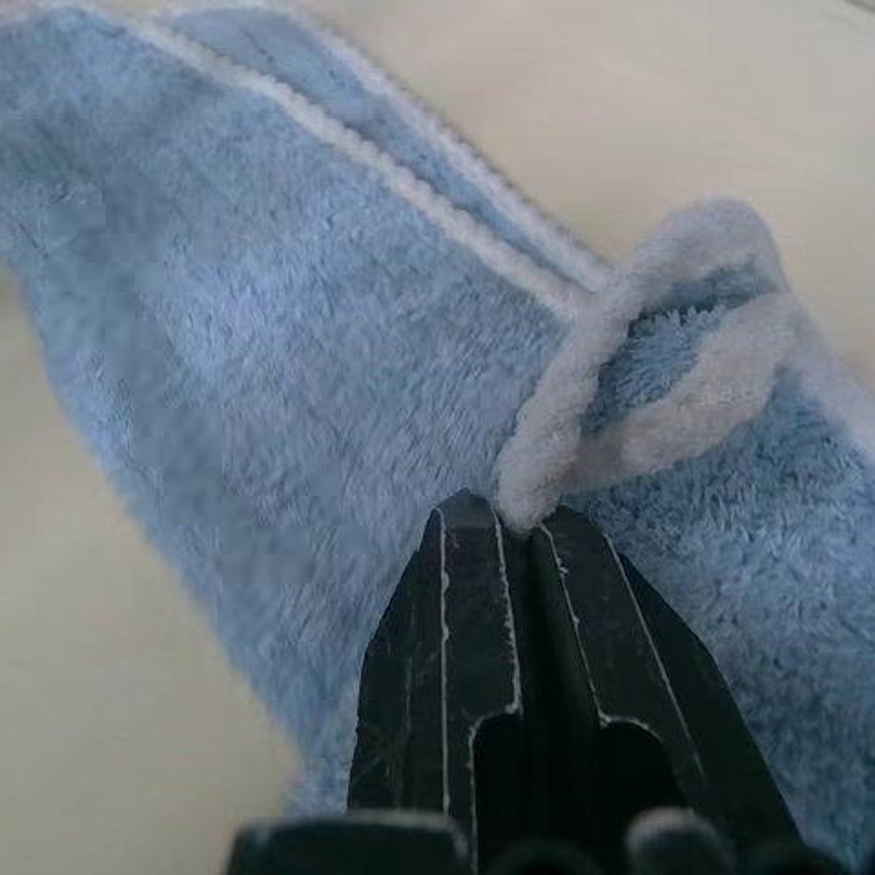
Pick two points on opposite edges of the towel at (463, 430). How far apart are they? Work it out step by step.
Real size: about 10.5 cm
Edges: (192, 591), (774, 247)
Apparent size = sqrt((774 - 192)^2 + (591 - 247)^2) = 676 px
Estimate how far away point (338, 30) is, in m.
0.19
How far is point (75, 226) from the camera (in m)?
0.16
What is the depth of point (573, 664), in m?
0.06
